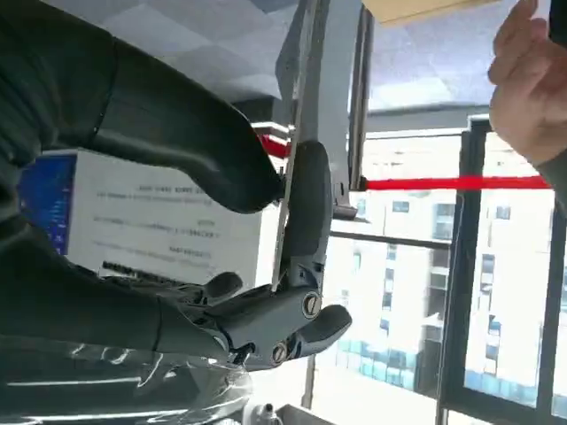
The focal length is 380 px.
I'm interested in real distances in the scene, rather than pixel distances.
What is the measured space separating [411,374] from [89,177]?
3534 mm

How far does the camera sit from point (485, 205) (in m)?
2.790

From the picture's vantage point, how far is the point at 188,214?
3277 mm

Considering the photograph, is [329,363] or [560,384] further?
[329,363]

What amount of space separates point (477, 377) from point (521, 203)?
4.207 feet

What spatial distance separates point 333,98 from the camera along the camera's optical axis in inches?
51.00

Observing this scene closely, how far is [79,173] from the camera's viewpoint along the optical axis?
13.024ft

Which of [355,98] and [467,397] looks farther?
[467,397]

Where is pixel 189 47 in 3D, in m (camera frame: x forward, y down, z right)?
(2.292, -0.988, -0.564)

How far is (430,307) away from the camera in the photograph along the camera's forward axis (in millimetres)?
3036

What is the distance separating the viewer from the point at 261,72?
2.558 metres

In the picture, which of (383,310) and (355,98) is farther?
(383,310)

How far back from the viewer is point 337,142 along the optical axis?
1.319 m

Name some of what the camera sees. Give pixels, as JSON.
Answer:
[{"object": "card", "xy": [294, 142]}]

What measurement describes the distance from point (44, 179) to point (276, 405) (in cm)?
324.6

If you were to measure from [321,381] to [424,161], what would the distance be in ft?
7.026

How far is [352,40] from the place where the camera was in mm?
1374

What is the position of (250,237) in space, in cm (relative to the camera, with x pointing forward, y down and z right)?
(296.5, 19.6, -25.6)
